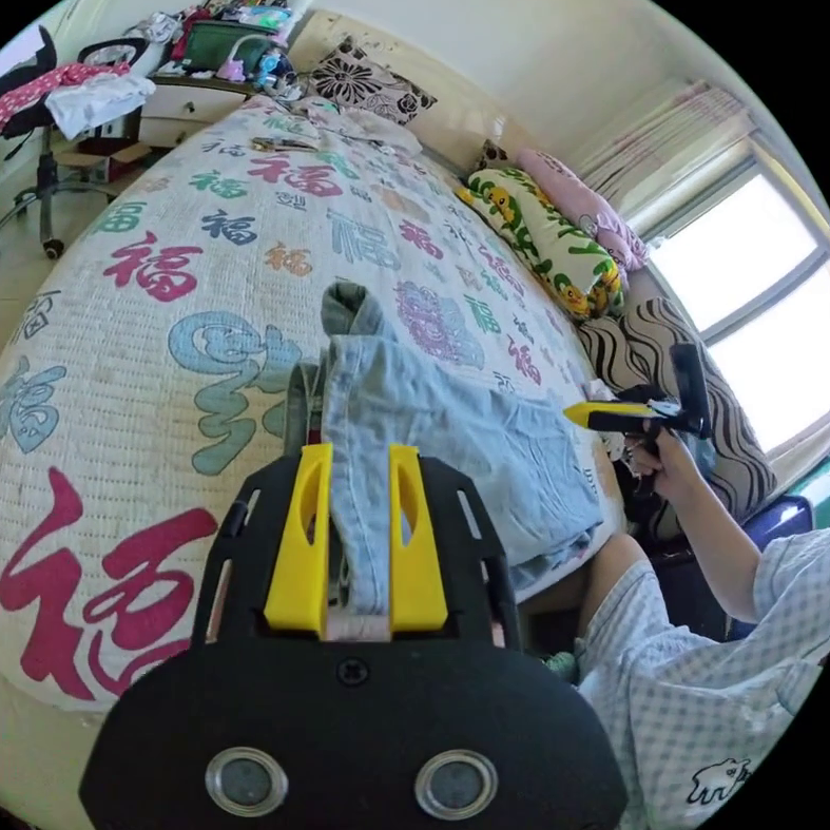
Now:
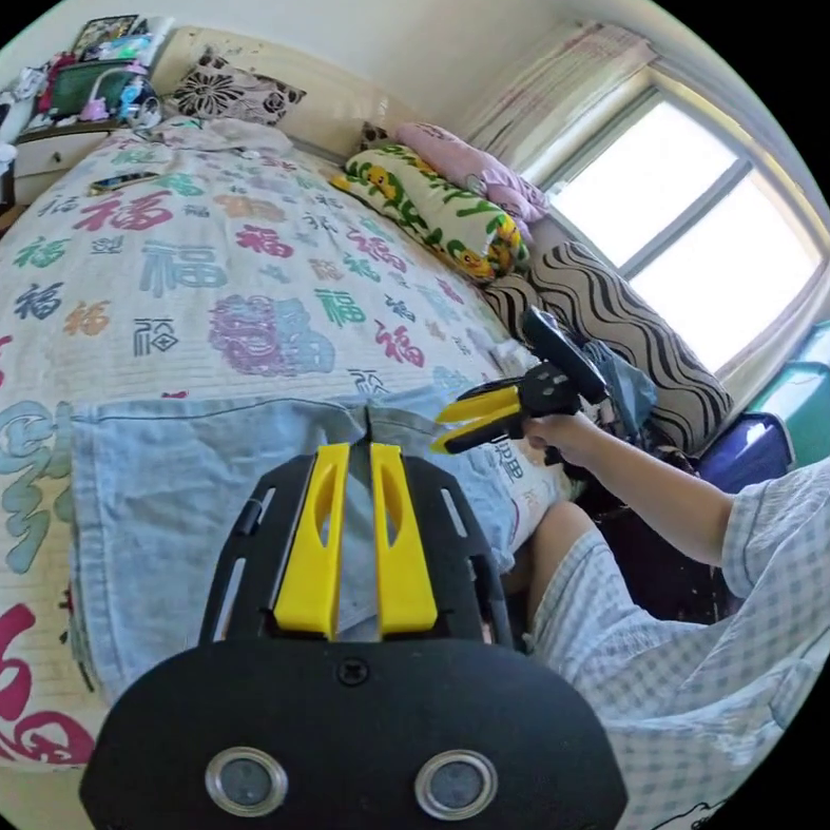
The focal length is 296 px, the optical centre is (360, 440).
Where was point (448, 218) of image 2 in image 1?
[560, 252]
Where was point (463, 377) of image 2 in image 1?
[565, 401]
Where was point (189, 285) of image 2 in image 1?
[372, 261]
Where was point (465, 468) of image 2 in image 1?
[575, 473]
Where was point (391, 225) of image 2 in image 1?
[506, 247]
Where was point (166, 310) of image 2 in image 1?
[359, 277]
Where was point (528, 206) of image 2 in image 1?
[631, 255]
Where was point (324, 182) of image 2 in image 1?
[450, 192]
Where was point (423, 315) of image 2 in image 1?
[538, 340]
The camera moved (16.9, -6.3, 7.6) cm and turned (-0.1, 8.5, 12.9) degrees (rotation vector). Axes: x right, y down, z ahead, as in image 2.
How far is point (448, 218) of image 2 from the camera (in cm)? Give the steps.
Match in image 1: (560, 252)
Lens distortion: too large to triangulate
Depth by eye ≈ 112.8 cm
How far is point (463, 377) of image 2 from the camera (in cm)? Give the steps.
Match in image 1: (565, 401)
Lens distortion: too large to triangulate
Depth by eye ≈ 74.1 cm
